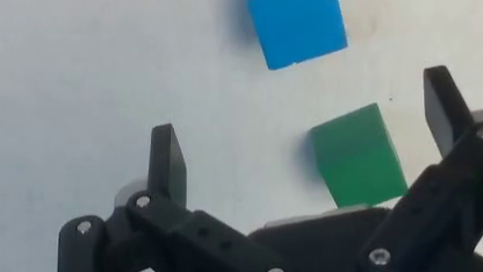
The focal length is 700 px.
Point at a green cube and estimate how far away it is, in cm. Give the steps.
Location: (359, 166)
Edges: (320, 174), (393, 147)
Span in the image = sqrt((393 - 320)^2 + (174 - 147)^2) = 78 px
Actual span: about 5.1 cm
Distance from the camera = focal length * actual span / span in the image = 700 * 5.1 / 78 = 45.8 cm
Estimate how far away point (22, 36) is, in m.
0.477
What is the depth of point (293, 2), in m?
0.404
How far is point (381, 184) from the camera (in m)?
0.480
